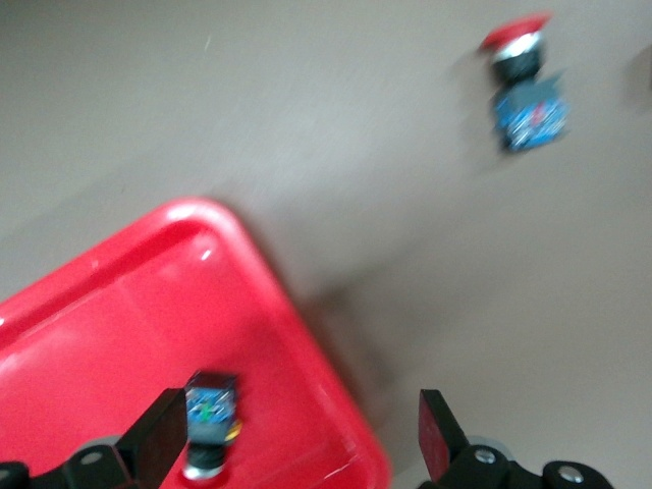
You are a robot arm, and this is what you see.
> Report the distance the red tray seen at column 102, row 317 lies ahead of the fingertips along the gripper's heading.
(A) 23.8 cm
(B) 12.9 cm
B
> How far must the arm move sideways so the gripper is aligned with the red tray seen at column 102, row 317?
(A) right by 15.9 cm
(B) left by 15.9 cm
B
